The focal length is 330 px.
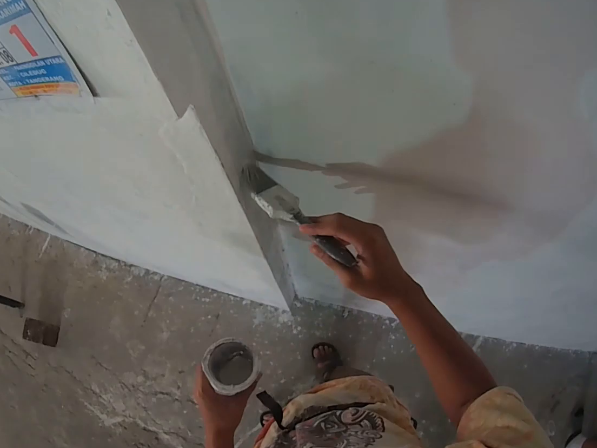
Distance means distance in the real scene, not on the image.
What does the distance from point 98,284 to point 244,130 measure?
1.75 meters

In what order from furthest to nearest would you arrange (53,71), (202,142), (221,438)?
(221,438) → (202,142) → (53,71)

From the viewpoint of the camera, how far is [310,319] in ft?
5.17

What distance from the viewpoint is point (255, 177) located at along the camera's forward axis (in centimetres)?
50.8

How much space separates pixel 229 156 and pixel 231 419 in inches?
17.06

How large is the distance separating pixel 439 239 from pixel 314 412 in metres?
0.39

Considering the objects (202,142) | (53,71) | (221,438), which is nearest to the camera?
(53,71)

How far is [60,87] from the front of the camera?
0.27 meters

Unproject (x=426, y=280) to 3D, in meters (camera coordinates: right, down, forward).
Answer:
(0.309, 0.132, 0.741)

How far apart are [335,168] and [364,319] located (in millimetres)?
1196

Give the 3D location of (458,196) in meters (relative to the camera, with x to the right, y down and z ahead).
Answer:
(0.279, -0.042, 0.524)

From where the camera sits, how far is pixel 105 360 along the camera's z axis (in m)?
1.55

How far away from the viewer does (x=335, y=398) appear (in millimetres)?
548

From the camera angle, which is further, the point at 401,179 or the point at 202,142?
the point at 401,179

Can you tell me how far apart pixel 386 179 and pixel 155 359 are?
62.56 inches

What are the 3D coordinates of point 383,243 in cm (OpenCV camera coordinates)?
(11.0, 2.5, 42.0)

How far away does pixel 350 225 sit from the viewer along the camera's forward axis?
0.42 metres

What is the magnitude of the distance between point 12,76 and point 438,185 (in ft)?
2.02

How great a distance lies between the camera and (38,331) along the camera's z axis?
141.7 centimetres

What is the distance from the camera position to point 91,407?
1431mm

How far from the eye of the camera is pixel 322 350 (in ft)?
4.91
